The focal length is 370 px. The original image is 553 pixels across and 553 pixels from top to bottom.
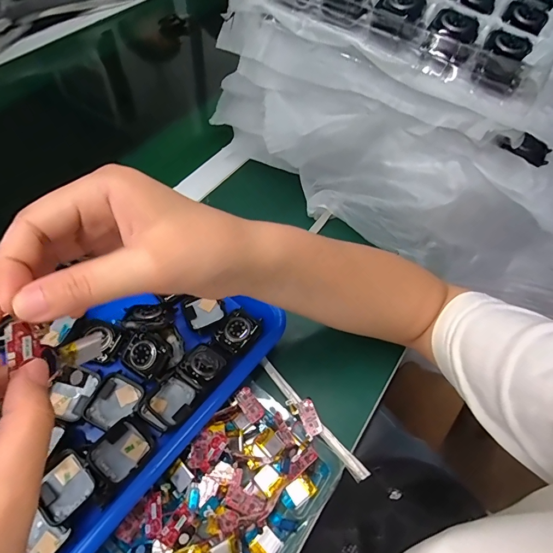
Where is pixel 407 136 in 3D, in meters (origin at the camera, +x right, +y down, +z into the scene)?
(0.126, -0.134, 0.359)

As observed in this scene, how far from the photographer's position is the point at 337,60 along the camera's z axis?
34.4 cm

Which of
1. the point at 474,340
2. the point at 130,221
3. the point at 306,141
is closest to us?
the point at 130,221

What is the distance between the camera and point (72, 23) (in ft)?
2.18

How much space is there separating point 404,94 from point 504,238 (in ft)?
0.58

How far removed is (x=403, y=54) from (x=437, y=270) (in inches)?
8.40

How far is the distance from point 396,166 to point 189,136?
1.231 ft

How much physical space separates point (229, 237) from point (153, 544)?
0.23 metres

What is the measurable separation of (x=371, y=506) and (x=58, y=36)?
0.86m

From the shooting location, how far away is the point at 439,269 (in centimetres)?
40.7

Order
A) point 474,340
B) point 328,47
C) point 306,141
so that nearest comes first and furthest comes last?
point 474,340
point 328,47
point 306,141

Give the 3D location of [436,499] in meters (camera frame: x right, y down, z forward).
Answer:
(0.166, 0.232, 0.389)

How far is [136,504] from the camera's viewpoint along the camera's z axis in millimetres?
281

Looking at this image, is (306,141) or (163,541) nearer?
(163,541)

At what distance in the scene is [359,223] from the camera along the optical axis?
0.41 metres

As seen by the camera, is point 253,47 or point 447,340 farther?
point 253,47

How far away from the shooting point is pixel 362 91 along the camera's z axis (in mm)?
343

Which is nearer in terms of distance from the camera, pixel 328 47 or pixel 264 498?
pixel 264 498

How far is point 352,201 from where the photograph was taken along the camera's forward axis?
0.41 meters

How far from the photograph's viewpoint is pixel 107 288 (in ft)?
0.51

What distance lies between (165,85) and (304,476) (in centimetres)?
174.1

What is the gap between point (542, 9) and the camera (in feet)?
1.09

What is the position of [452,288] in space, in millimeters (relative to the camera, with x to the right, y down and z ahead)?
(154, 11, 327)
